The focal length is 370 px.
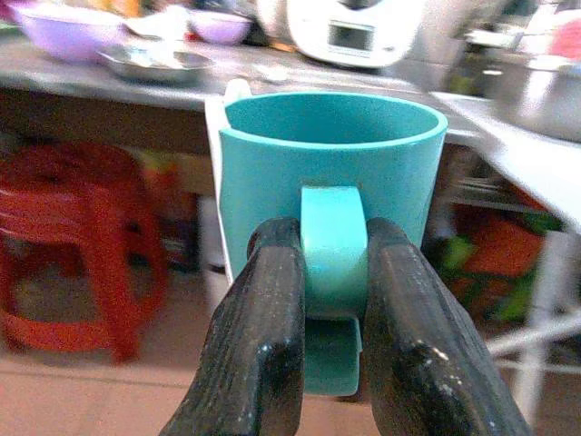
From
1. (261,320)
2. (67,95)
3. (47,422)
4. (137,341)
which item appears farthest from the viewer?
(137,341)

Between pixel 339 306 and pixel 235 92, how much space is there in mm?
95

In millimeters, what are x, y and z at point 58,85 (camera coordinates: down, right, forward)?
(-166, -310, 488)

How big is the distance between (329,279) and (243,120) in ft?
0.275

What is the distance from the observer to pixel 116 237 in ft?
2.681

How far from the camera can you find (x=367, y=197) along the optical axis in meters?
0.095

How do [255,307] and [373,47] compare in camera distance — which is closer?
[255,307]

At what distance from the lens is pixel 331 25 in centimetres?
84.8

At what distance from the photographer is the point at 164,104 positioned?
0.498 meters

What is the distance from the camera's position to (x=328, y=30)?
2.771 feet

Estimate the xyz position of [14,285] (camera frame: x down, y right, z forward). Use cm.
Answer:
(17.4, -64.3, 85.1)

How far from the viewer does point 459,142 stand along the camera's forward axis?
540 millimetres

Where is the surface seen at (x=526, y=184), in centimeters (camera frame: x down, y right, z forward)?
(-3.5, 31.9, 49.8)

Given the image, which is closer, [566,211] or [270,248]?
[270,248]

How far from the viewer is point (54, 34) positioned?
522 millimetres

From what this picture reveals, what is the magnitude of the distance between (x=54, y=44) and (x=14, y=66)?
0.206ft

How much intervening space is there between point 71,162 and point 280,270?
946mm

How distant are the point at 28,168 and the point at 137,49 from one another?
438 mm

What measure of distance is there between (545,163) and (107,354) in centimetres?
102.6

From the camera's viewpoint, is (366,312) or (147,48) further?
(147,48)

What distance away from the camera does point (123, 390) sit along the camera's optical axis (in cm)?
87.2

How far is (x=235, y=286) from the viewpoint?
68 millimetres

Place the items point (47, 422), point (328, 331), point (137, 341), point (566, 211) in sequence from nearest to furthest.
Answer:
point (328, 331) → point (566, 211) → point (47, 422) → point (137, 341)
